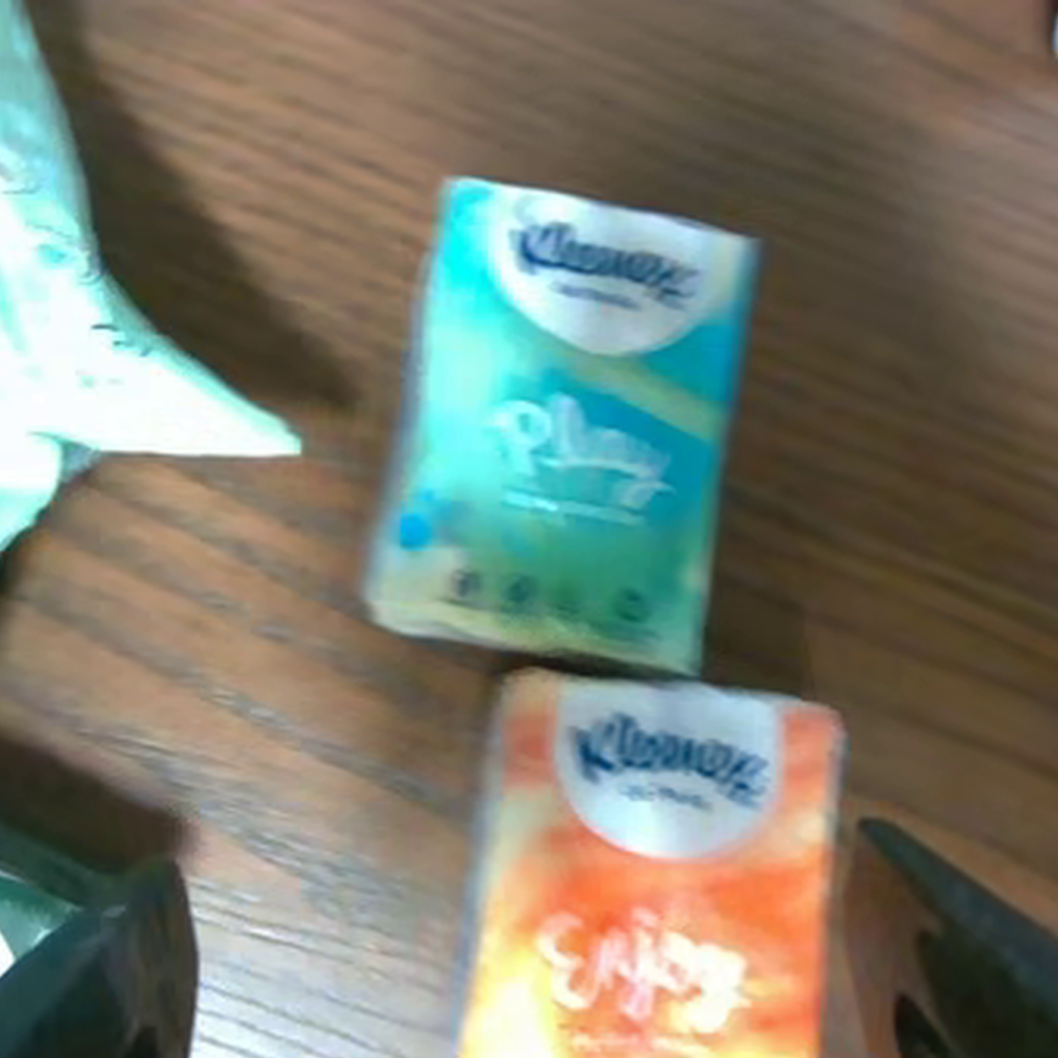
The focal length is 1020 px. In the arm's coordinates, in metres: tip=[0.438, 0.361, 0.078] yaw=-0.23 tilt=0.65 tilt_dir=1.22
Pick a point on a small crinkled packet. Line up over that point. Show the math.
Small crinkled packet: at (658, 843)
Going straight down, the gripper lands at: (451, 862)
Offset right in the picture: about 0.027 m
Offset up in the picture: about 0.005 m
Picture right, in the arm's axes = (cos(yaw), sin(yaw)) = (cos(-0.23), sin(-0.23)) = (0.974, -0.228)
Picture up, in the arm's axes = (-sin(yaw), cos(yaw)) = (0.228, 0.974)
Move = offset right * picture right + offset up * picture up = 0.027 * (0.974, -0.228) + 0.005 * (0.228, 0.974) = (0.027, -0.001) m
New position = tip + move = (0.438, 0.361) + (0.027, -0.001) = (0.465, 0.360) m
Distance to move = sqrt(0.027^2 + (-0.001)^2) = 0.027 m
Lined up to begin with (within 0.02 m)? 0.027 >= 0.02, so no
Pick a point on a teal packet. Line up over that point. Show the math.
Teal packet: at (546, 533)
Going straight down, the gripper lands at: (451, 862)
Offset right in the picture: about 0.012 m
Offset up in the picture: about 0.050 m
Picture right, in the arm's axes = (cos(yaw), sin(yaw)) = (cos(-0.23), sin(-0.23)) = (0.974, -0.228)
Picture up, in the arm's axes = (-sin(yaw), cos(yaw)) = (0.228, 0.974)
Move = offset right * picture right + offset up * picture up = 0.012 * (0.974, -0.228) + 0.050 * (0.228, 0.974) = (0.023, 0.046) m
New position = tip + move = (0.438, 0.361) + (0.023, 0.046) = (0.461, 0.407) m
Distance to move = sqrt(0.023^2 + 0.046^2) = 0.051 m
Lined up to begin with (within 0.02 m)? 0.051 >= 0.02, so no
